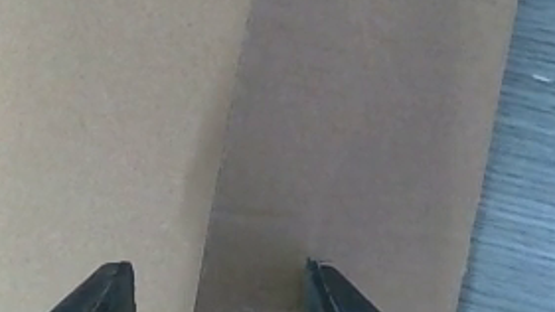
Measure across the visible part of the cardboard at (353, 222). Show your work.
Physical span ≈ 5.6 cm
Opposite edges: (215, 194), (467, 245)
Span in pixels = sqrt((467 - 215)^2 + (245 - 194)^2) = 257 px
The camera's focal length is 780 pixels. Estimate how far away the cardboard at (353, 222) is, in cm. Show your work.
Depth = focal length * physical span / span in pixels = 780 * 5.6 / 257 = 17.0 cm
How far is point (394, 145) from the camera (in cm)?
16.7
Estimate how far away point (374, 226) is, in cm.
17.1
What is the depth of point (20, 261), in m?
0.203
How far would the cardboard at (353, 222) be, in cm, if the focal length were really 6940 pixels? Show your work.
Depth = focal length * physical span / span in pixels = 6940 * 5.6 / 257 = 151.2 cm
